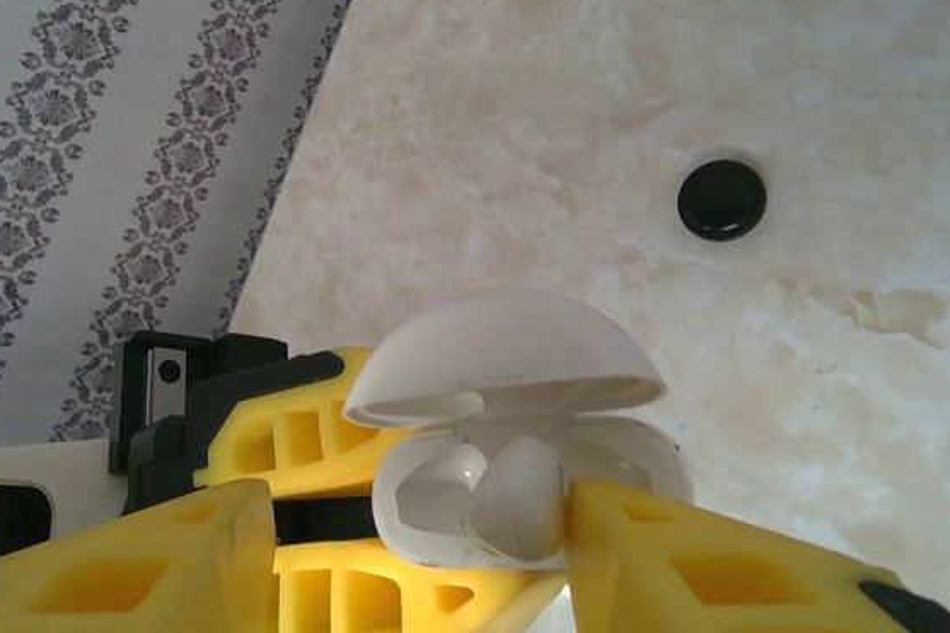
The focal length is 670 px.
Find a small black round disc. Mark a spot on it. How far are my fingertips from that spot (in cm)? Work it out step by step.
Where the fingertips would meet: at (419, 511), depth ≈ 9.3 cm
Small black round disc: at (724, 195), depth ≈ 39.0 cm
Ahead = object depth - fingertip depth = 39.0 - 9.3 = 29.7 cm
Right of the fingertips ≈ 18.0 cm
Down from the fingertips ≈ -7.2 cm
Distance = sqrt(ahead^2 + right^2 + down^2) = sqrt(29.7^2 + 18.0^2 + (-7.2)^2) = 35.5 cm
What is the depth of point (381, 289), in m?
0.56
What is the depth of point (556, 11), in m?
0.51
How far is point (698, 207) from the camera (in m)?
0.40
